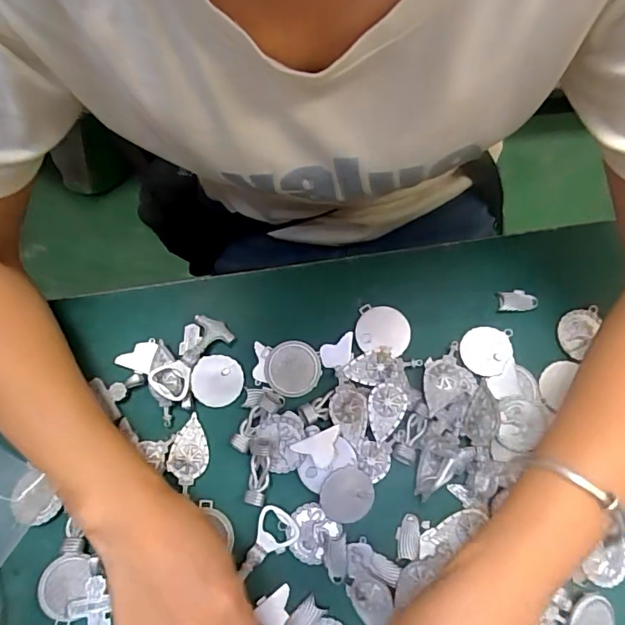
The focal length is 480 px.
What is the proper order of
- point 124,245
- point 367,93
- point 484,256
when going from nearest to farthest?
point 367,93
point 484,256
point 124,245

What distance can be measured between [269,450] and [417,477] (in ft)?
0.34

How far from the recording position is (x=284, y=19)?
0.22 m

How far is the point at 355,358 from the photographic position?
356 millimetres

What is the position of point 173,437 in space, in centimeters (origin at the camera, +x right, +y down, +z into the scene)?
(-9.9, 8.9, 34.3)

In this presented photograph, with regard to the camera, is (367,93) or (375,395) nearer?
(367,93)

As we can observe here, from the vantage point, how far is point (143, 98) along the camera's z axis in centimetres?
25.6

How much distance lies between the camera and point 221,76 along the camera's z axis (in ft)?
0.80

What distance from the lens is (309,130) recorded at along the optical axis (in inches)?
10.48

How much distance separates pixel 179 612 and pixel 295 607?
0.10 m

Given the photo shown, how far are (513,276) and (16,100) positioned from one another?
344mm

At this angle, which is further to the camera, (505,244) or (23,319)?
(505,244)

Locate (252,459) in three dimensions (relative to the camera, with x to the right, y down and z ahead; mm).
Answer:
(-42, 103, 336)

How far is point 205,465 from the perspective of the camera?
34.0cm

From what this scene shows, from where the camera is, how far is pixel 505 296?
37.1cm

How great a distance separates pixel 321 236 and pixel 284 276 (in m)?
0.11

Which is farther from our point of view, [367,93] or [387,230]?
[387,230]

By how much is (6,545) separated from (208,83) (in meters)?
0.32

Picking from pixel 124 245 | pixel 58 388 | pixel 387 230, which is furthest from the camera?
pixel 124 245

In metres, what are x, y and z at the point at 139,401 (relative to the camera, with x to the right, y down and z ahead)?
(-0.128, 0.065, 0.353)

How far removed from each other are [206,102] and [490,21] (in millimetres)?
143

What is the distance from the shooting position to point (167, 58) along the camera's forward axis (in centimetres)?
23.9

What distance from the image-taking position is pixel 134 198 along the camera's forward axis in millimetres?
1282
